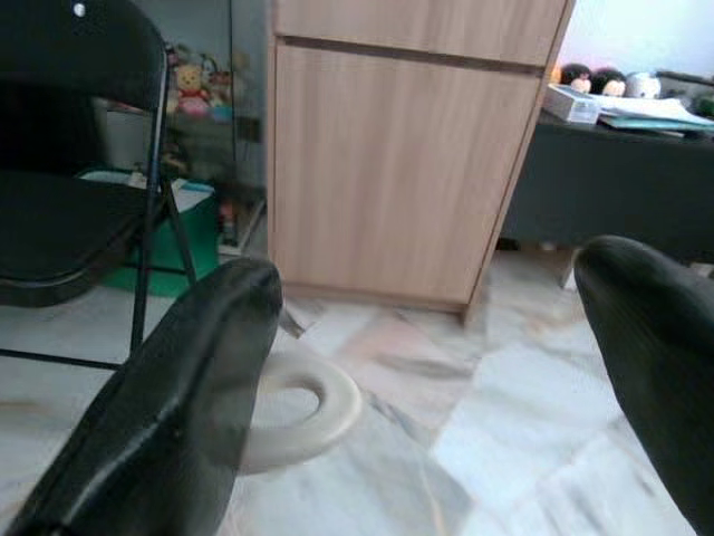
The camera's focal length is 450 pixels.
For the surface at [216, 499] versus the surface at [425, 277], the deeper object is the surface at [425, 277].
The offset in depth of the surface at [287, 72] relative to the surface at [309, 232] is -19.7 centimeters.
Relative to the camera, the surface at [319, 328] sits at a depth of 116.7 centimeters.
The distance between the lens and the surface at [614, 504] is 86.3 centimeters.
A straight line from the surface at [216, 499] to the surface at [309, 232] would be 103.7 centimeters long.
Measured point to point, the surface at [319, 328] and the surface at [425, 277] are 30.4 centimeters apart.
